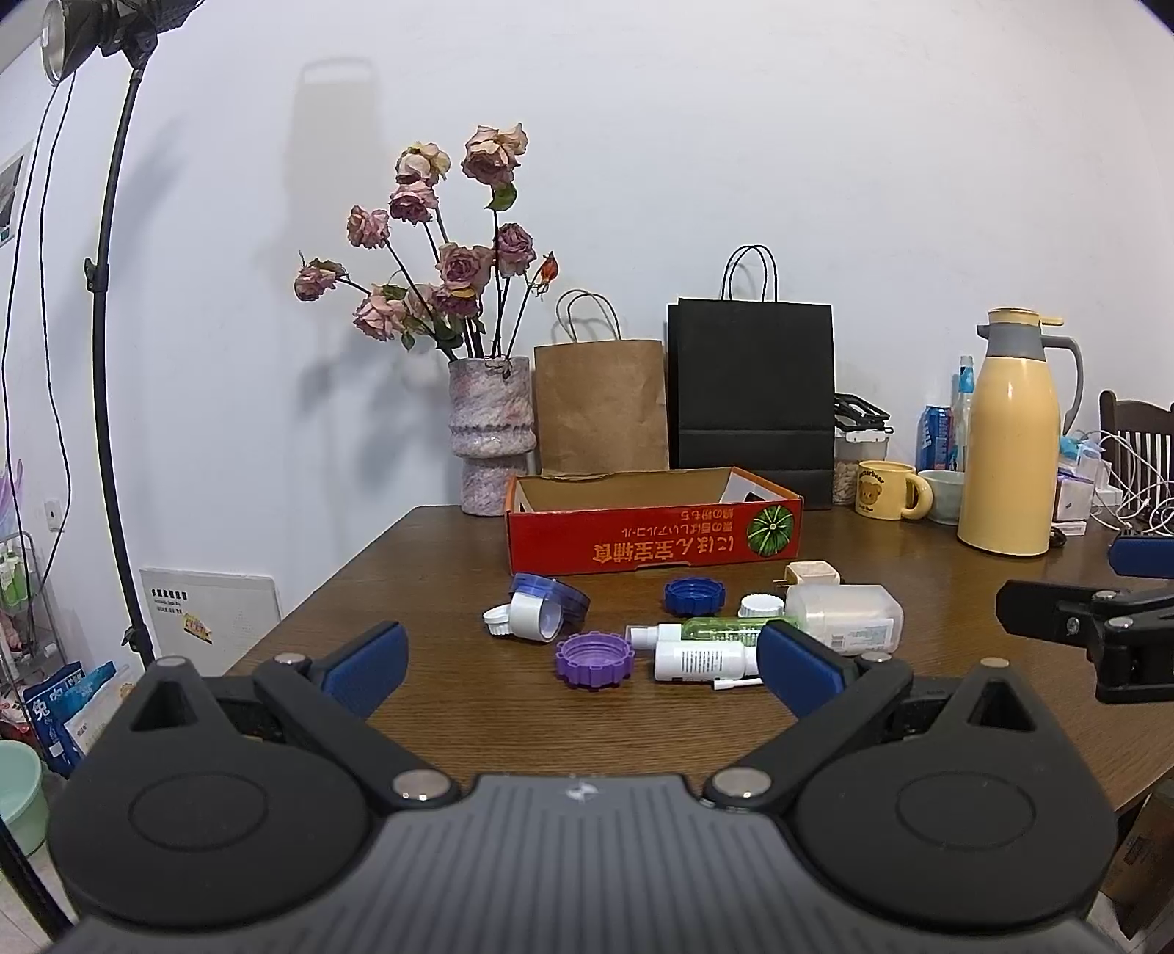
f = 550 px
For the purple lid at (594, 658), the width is 5.3 cm.
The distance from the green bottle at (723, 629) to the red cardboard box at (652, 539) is 20.2 cm.
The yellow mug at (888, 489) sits 72.9 cm from the camera.
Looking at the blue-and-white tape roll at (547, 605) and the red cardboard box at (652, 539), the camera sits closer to the blue-and-white tape roll.
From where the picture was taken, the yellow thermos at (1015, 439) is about 51.3 cm away.
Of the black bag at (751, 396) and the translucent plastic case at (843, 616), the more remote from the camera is the black bag.
